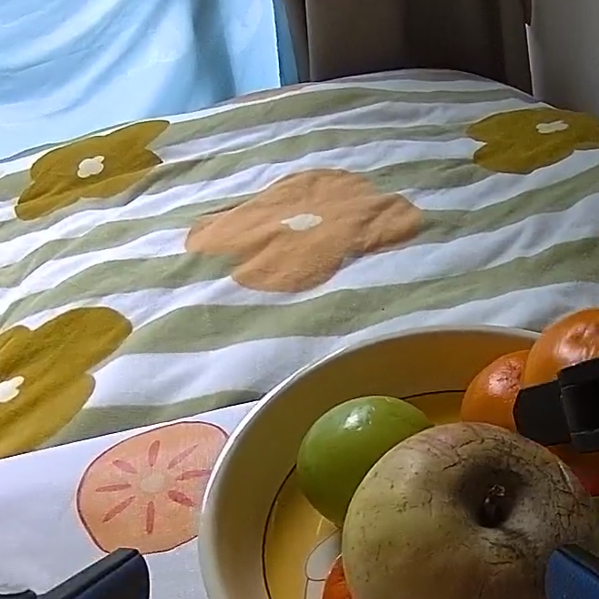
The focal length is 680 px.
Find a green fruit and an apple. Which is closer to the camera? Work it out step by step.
Green fruit: at (356, 433), depth ≈ 25.6 cm
Apple: at (457, 520), depth ≈ 17.0 cm
Compare the depths: 17.0 < 25.6
Answer: apple
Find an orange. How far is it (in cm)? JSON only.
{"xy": [487, 400], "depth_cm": 27.2}
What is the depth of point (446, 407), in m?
0.321
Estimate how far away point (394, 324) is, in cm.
67.6
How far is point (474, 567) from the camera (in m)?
0.164
